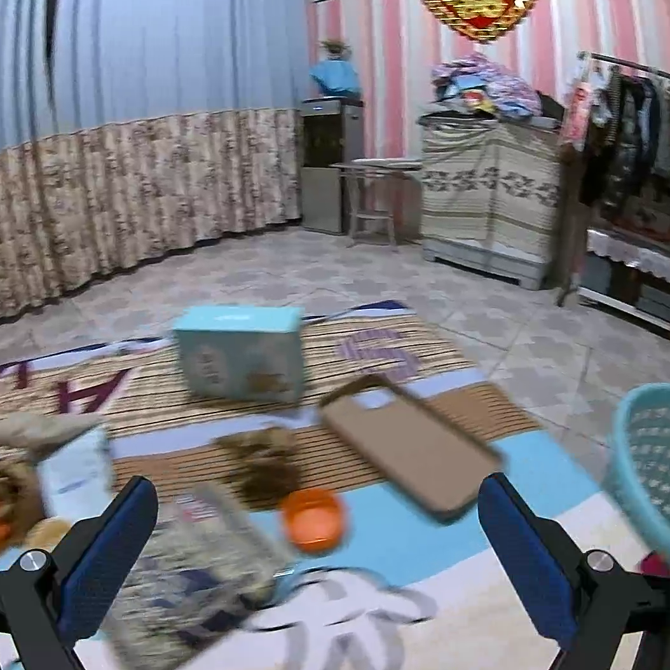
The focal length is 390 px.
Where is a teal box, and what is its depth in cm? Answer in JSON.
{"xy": [239, 359], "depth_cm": 32.0}
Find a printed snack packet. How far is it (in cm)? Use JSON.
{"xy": [189, 575], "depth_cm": 19.2}
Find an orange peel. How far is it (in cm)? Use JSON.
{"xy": [316, 520], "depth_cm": 22.6}
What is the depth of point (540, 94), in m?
1.51
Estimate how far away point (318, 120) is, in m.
2.42
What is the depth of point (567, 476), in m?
0.24
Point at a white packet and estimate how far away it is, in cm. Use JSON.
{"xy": [77, 473], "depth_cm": 22.6}
